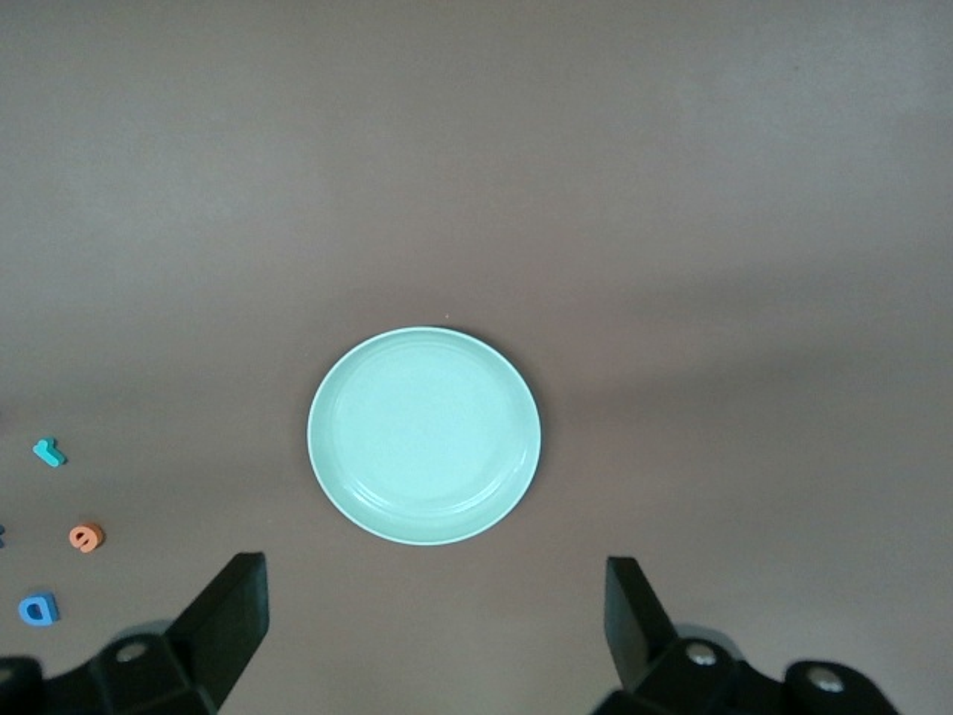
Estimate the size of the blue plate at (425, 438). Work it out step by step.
True span ≈ 19.6 cm
Opposite edges: (307, 435), (539, 435)
Span in pixels = 539 - 307 = 232 px
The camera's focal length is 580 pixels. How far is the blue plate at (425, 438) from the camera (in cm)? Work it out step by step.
Distance from the camera = focal length · true span / span in pixels = 580 · 19.6 / 232 = 49.0 cm
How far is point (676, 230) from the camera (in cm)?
47.1
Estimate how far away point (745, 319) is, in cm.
48.8
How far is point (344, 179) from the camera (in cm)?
46.0
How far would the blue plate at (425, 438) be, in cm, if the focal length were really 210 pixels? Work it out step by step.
Distance from the camera = focal length · true span / span in pixels = 210 · 19.6 / 232 = 17.7 cm
